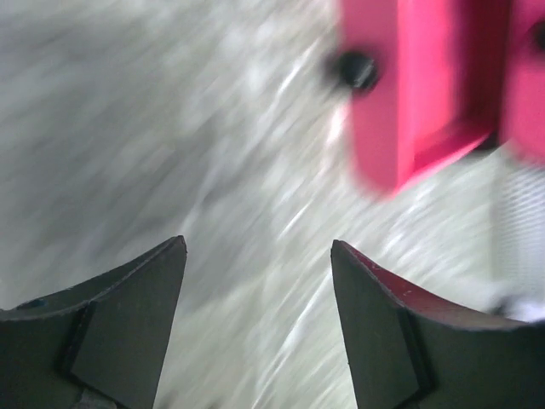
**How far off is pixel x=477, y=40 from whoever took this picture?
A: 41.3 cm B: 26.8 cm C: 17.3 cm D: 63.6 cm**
B: 26.8 cm

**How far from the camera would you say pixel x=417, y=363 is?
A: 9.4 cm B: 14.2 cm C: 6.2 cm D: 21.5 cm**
C: 6.2 cm

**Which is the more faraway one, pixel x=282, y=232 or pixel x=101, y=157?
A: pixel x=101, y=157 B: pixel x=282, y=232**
B: pixel x=282, y=232

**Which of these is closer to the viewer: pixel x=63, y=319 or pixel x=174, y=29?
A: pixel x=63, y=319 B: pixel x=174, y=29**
A: pixel x=63, y=319

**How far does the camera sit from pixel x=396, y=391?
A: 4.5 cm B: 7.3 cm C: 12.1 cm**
B: 7.3 cm

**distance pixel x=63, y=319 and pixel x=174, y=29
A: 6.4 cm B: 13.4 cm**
B: 13.4 cm

